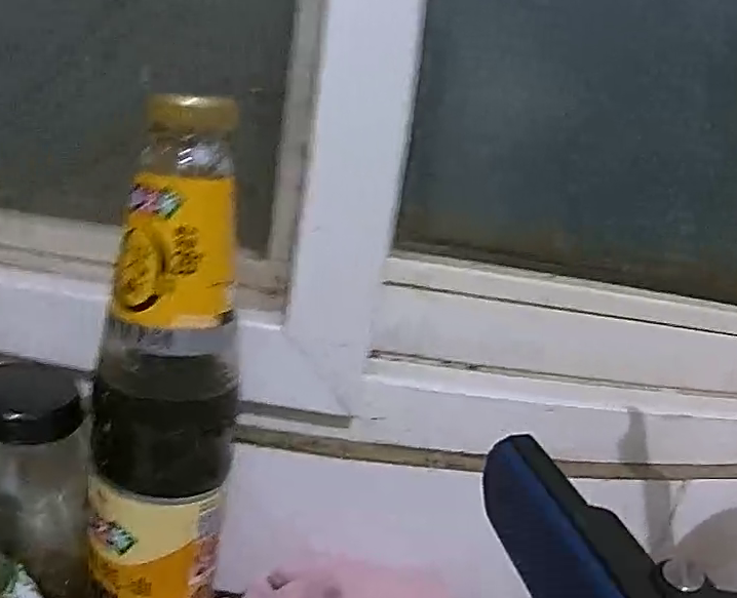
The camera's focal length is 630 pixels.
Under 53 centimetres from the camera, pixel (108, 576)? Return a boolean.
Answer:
True
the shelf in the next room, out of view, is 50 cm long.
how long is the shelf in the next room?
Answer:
it's 50 cm long.
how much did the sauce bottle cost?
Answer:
i can't tell the price from the photo.
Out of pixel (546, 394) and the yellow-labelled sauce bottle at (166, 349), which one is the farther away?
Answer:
pixel (546, 394)
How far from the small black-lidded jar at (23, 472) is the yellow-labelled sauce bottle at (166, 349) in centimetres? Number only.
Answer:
9
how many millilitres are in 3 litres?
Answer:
3000 millilitres
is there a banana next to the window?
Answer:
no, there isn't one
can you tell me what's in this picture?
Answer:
a sauce bottle with yellow labels and a black-lidded jar stand by a white-framed window, with a dark blue and black object at the lower right.
